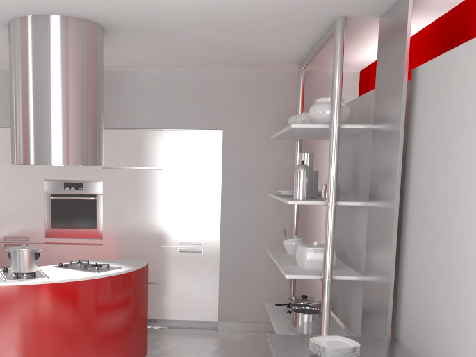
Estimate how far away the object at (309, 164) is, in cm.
456.0
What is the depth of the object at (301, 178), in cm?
439.4
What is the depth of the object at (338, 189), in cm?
430.0
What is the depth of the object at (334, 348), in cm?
320.1
